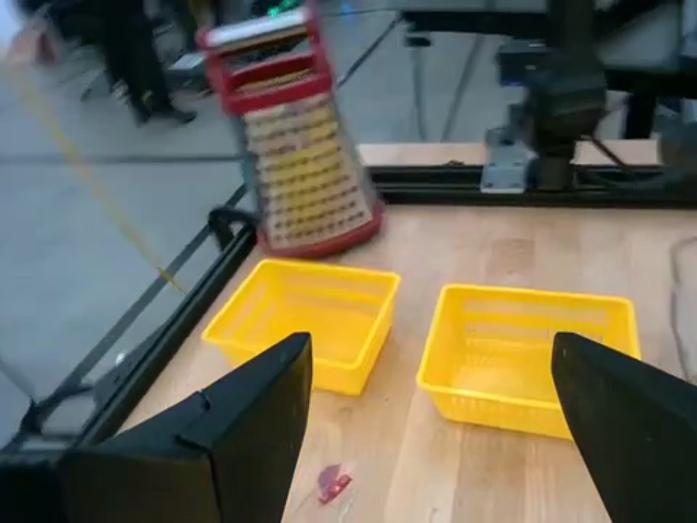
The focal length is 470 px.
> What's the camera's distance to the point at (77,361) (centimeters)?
Approx. 178.1 centimeters
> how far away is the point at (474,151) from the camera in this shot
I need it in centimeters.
Approx. 68.5 centimeters
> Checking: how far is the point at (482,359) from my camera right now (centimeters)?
Approx. 40.4 centimeters
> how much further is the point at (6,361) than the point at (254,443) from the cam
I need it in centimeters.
Approx. 178.9 centimeters
